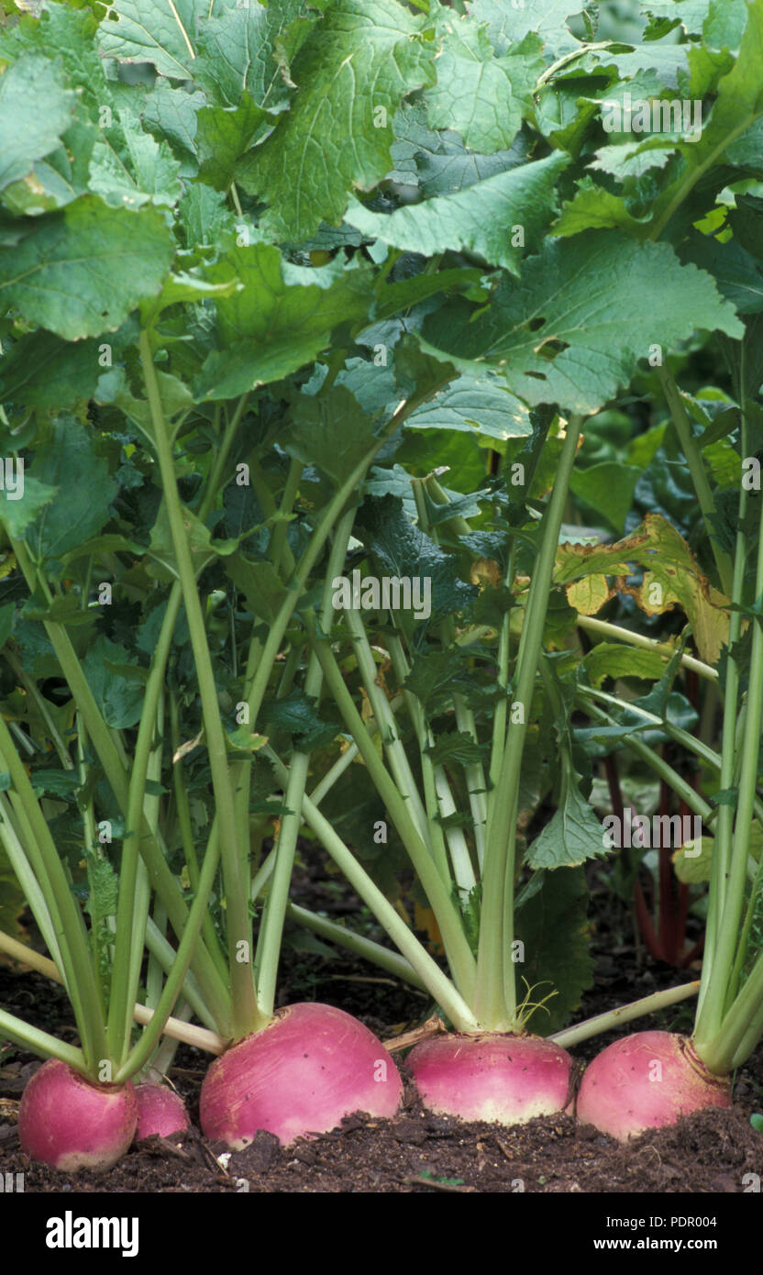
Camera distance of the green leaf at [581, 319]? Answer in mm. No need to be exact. approximately 717 mm
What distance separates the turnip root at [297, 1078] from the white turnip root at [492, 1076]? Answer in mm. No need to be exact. approximately 90 mm
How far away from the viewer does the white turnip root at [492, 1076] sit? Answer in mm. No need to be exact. approximately 763 mm
